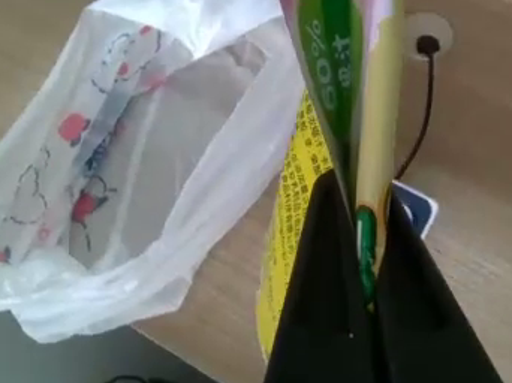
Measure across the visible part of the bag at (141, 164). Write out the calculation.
Actual size ≈ 20.7 cm
Edges: (39, 90), (229, 228)
Size in pixels = √((229 − 39)² + (228 − 90)²) = 235 px
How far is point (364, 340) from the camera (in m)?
0.080
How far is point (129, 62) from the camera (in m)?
0.476
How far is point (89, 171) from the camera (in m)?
0.485
